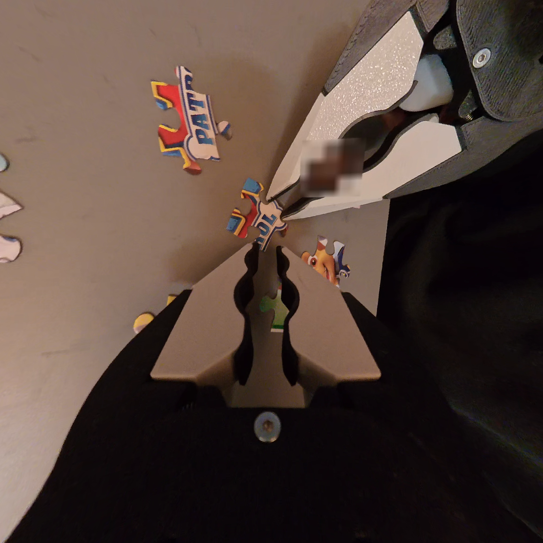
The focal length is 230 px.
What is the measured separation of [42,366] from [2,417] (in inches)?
0.84

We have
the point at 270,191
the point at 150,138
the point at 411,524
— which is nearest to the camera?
the point at 411,524

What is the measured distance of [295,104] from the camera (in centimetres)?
17.0

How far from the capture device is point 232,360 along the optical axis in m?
0.068

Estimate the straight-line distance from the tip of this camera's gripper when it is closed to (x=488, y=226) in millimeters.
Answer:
250

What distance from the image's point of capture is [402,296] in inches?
9.52

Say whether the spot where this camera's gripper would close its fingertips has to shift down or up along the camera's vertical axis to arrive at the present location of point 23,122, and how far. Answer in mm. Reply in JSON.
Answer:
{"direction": "up", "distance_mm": 47}

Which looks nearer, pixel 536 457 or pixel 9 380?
pixel 9 380

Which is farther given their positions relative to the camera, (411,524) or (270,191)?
(270,191)

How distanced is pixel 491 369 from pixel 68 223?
0.315 meters

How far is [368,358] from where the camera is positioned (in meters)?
0.069

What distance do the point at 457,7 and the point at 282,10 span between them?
132 mm

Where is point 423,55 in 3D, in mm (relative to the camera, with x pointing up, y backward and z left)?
(101, -106, -71)

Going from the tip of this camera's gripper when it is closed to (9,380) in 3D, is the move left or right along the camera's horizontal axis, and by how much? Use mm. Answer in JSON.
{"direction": "left", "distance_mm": 107}

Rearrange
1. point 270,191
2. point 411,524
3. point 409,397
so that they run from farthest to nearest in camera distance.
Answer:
point 270,191 > point 409,397 > point 411,524

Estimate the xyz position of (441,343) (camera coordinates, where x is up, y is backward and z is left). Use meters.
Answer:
(-0.070, -0.220, -0.164)

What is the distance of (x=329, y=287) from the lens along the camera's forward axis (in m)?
0.099

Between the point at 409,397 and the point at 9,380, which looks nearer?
the point at 409,397

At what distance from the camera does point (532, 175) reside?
23.2 centimetres

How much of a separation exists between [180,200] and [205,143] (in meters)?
0.039

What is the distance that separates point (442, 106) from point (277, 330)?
0.528ft

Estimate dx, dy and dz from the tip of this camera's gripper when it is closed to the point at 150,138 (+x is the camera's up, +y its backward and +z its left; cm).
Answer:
(5.6, 3.3, 6.4)

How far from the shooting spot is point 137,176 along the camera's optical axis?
0.384 feet

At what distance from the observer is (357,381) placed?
0.208 ft

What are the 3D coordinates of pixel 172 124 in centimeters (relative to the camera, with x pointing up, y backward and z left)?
(8.1, -12.6, 5.4)

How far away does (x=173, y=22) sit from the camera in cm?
12.5

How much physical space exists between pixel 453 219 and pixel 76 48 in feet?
1.134
